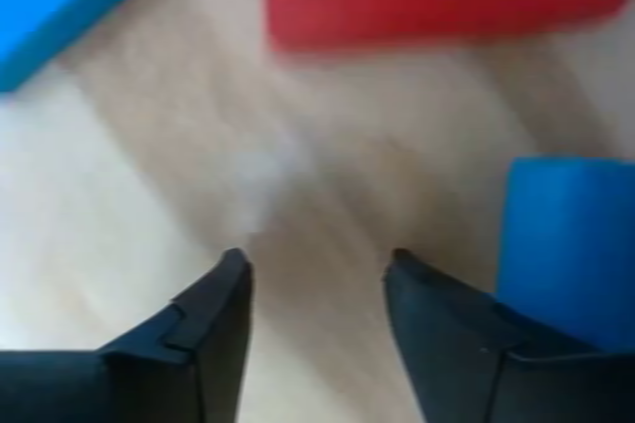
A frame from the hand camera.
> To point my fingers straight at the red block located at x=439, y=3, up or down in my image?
up
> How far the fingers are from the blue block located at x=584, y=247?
5.9 centimetres
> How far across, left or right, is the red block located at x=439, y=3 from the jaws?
right: 2.6 centimetres
